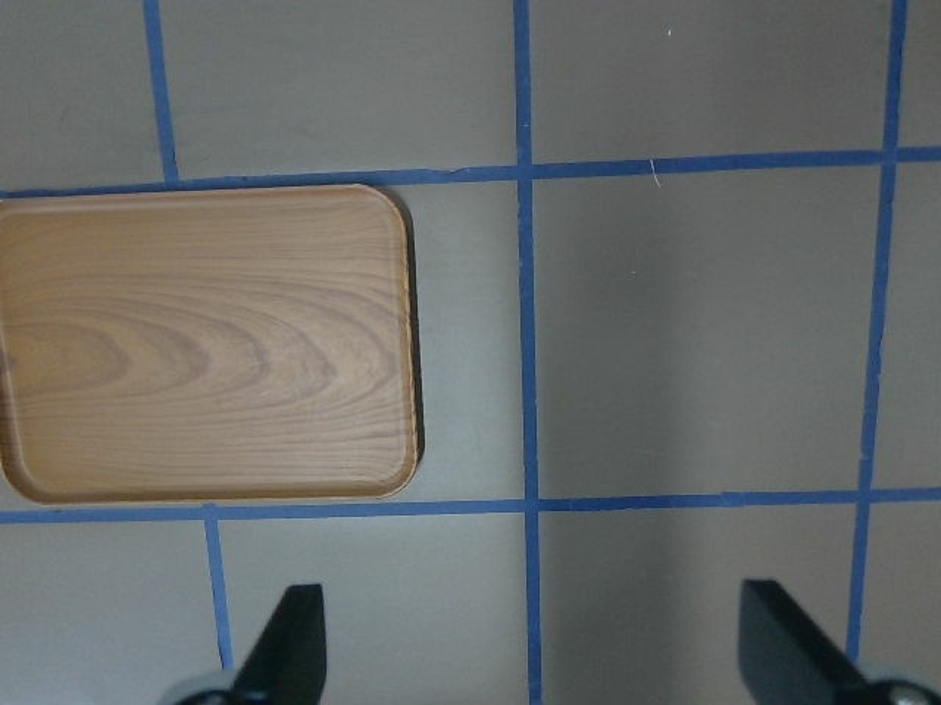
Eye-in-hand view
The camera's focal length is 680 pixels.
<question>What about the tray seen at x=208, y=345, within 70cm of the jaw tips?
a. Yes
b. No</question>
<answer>a</answer>
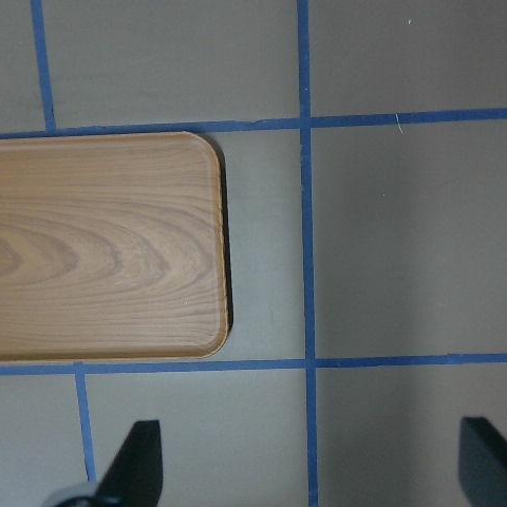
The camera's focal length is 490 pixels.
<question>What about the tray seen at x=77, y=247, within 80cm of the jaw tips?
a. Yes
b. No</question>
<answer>a</answer>
